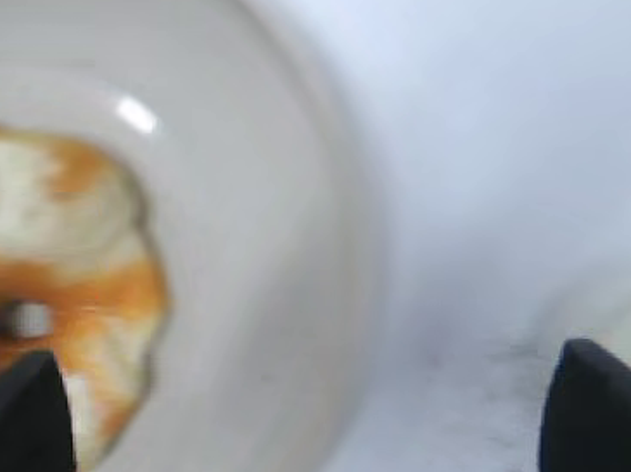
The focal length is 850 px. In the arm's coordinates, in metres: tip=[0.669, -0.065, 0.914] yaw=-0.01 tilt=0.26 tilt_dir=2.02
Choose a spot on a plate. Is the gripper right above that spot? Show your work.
Plate: at (301, 220)
Where the gripper would land: (352, 257)
Error right in the image ≈ -0.013 m
Error up in the image ≈ 0.010 m
Image right, in the arm's axes = (cos(yaw), sin(yaw)) = (cos(-0.01), sin(-0.01)) = (1.000, -0.010)
Image up, in the arm's axes = (-sin(yaw), cos(yaw)) = (0.010, 1.000)
Move = error right × image right + error up × image up = -0.013 × (1.000, -0.010) + 0.010 × (0.010, 1.000) = (-0.013, 0.010) m
Goal = tip + move = (0.669, -0.065) + (-0.013, 0.010) = (0.656, -0.055) m
Distance to move = √((-0.013)² + 0.010²) = 0.016 m
Lined up (within 0.02 m)? 0.016 < 0.02, so yes
